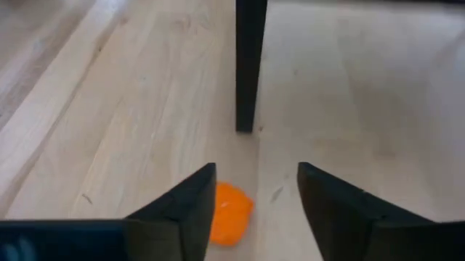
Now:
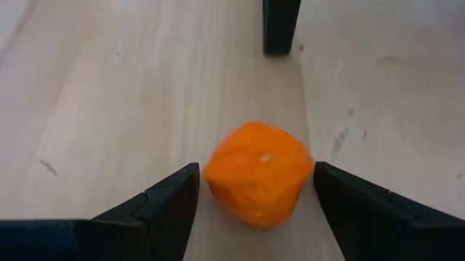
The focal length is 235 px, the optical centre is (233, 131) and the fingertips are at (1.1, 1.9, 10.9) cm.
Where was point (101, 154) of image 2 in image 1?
[122, 192]
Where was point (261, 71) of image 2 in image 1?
[232, 144]
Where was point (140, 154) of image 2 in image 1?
[148, 194]
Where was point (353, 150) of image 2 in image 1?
[283, 202]
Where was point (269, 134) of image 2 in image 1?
[228, 191]
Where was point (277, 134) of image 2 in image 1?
[232, 192]
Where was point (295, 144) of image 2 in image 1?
[246, 197]
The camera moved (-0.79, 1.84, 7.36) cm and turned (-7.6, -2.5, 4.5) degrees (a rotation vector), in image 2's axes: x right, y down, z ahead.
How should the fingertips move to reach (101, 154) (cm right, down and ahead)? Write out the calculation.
Match in image 1: (122, 192)
Lens distortion: small
With the camera's turn undone = (122, 192) rotated by (7.6, 2.5, -4.5) degrees = (141, 167)
Parallax in x = 141 - 101 = 40 px
Pixels from centre = 141 - 233 = -92 px
Depth = (focal length × move right - pixels from centre × move ahead) / parallax = (235 × (-0.79) - (-92) × 7.36) / 40 = (-185.65 - (-677.12)) / 40 = 491.47 / 40 = 12.3 cm
Right of the camera = (x - centre x) × depth / focal length = (101 - 233) × 12.3 / 235 = -6.9 cm
Down from the camera = (y - centre y) × depth / focal length = (154 - 131) × 12.3 / 235 = 1.2 cm
From the fingertips = (right, down, depth) - fingertips = (-6.9, 1.2, 12.3) - (1.1, 1.9, 10.9) = (-8.0, -0.7, 1.4) cm
Between the fingers? no
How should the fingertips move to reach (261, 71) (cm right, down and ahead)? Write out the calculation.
Match in image 1: (232, 144)
Lens distortion: small
With the camera's turn undone = (232, 144) rotated by (7.6, 2.5, -4.5) degrees = (242, 112)
Parallax in y = 112 - 71 = 41 px
Pixels from centre = 112 - 131 = -19 px
Depth = (focal length × move down - pixels from centre × move ahead) / parallax = (235 × 1.84 - (-19) × 7.36) / 41 = (432.4 - (-139.84)) / 41 = 572.24 / 41 = 14.0 cm
Right of the camera = (x - centre x) × depth / focal length = (261 - 233) × 14.0 / 235 = 1.7 cm
Down from the camera = (y - centre y) × depth / focal length = (71 - 131) × 14.0 / 235 = -3.6 cm
From the fingertips = (right, down, depth) - fingertips = (1.7, -3.6, 14.0) - (1.1, 1.9, 10.9) = (0.6, -5.5, 3.1) cm
Between the fingers? no
